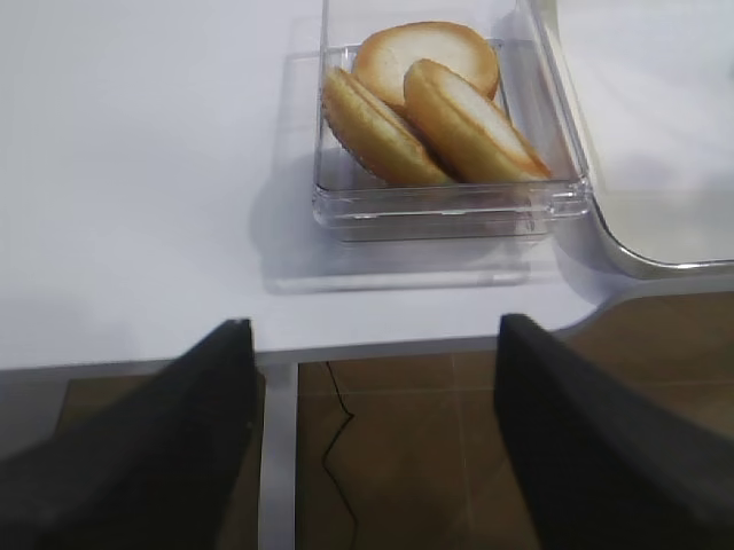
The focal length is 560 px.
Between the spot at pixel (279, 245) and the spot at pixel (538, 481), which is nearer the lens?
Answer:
The spot at pixel (538, 481).
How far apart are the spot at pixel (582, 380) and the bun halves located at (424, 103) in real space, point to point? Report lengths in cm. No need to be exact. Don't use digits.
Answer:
Twenty-two centimetres.
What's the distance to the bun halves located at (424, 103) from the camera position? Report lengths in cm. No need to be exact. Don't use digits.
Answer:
Twenty-nine centimetres.
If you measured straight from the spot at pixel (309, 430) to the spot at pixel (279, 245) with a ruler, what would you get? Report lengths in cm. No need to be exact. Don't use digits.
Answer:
Eighty-three centimetres.
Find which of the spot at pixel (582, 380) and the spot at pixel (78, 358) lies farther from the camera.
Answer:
The spot at pixel (78, 358).
